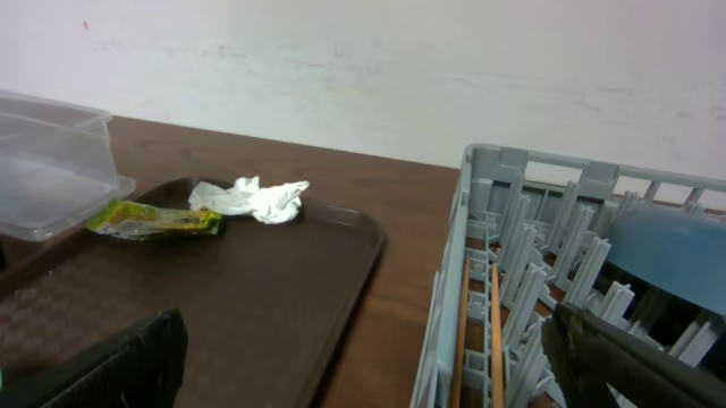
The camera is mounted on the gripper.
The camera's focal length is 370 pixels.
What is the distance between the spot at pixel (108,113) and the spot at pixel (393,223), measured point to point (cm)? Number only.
35.9
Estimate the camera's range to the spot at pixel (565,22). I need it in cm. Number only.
47.1
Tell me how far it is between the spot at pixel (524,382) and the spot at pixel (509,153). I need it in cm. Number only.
26.7
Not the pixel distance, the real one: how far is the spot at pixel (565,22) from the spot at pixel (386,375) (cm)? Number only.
48.1
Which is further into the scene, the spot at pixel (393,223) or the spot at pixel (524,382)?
spot at pixel (393,223)
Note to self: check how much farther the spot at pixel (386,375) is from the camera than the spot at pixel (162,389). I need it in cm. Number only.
18.8
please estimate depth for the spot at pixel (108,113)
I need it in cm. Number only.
42.5
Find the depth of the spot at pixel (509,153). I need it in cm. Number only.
42.0
